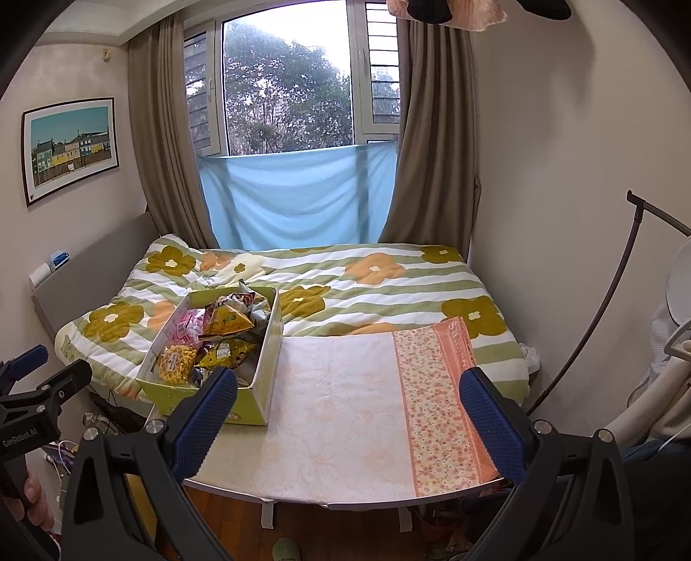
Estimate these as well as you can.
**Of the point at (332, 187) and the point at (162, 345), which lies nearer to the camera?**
point at (162, 345)

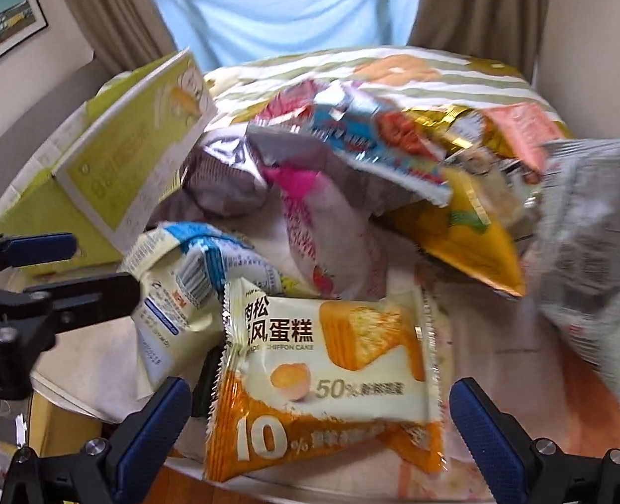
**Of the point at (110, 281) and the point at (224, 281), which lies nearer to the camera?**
point at (110, 281)

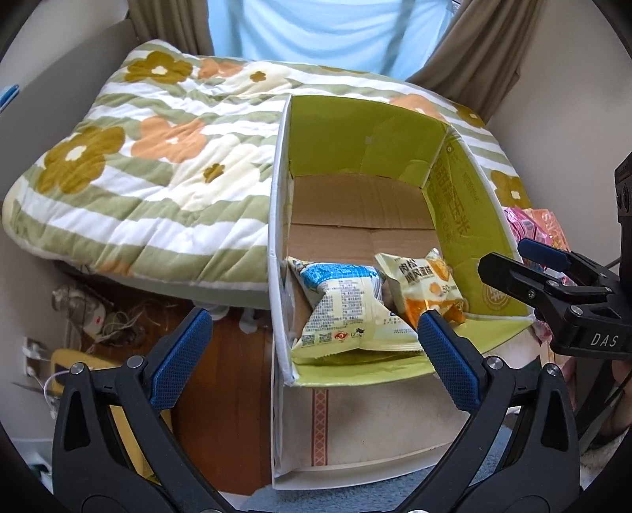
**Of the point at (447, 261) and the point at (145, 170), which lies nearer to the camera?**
point at (447, 261)

